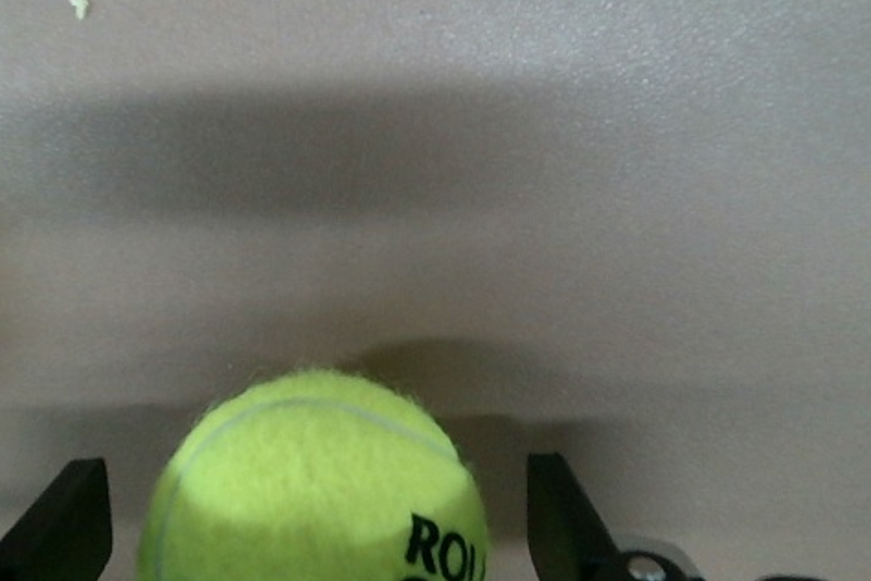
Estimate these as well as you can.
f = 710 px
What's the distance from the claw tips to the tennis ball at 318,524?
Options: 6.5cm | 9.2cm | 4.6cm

4.6cm

